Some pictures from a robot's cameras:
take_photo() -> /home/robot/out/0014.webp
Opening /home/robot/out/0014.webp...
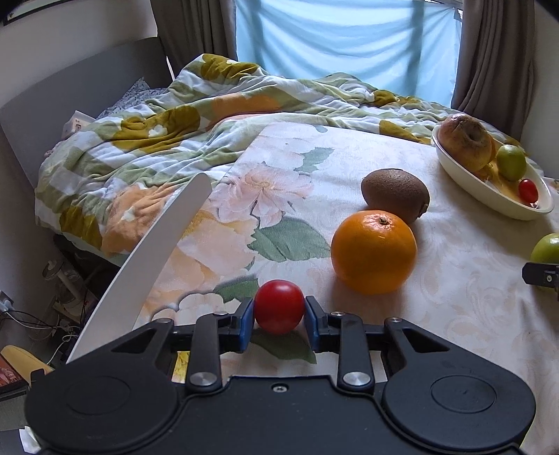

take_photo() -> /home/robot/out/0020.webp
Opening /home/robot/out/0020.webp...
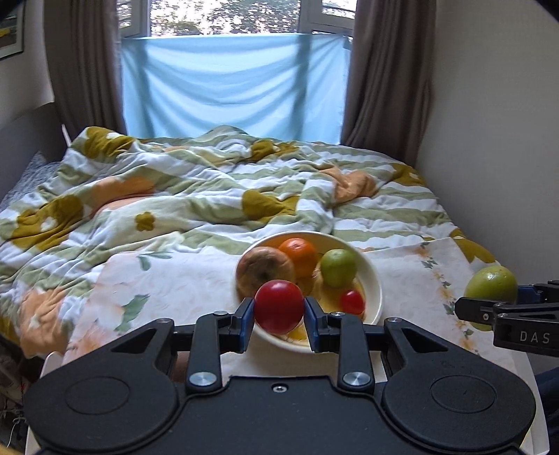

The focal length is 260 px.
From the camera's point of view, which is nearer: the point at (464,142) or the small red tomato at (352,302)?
the small red tomato at (352,302)
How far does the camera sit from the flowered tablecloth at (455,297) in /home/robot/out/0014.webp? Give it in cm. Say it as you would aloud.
sixteen centimetres
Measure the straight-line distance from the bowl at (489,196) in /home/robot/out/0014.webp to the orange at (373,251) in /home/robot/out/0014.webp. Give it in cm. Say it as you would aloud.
eighteen centimetres
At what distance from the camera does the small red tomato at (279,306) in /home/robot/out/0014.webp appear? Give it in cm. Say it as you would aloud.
thirteen centimetres
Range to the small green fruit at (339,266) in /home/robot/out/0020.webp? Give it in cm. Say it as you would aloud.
thirty-three centimetres
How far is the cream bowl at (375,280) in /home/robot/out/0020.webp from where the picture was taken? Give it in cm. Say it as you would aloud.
thirty-four centimetres
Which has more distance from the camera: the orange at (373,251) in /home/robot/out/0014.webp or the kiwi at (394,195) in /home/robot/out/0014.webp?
the kiwi
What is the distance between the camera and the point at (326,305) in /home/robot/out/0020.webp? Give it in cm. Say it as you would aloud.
thirty-three centimetres
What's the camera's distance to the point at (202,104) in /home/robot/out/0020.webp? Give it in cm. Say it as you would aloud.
one hundred twenty-eight centimetres
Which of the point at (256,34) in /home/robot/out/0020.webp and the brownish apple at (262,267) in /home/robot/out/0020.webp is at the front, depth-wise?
the brownish apple at (262,267) in /home/robot/out/0020.webp
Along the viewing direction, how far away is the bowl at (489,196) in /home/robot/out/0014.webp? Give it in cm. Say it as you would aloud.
twenty centimetres
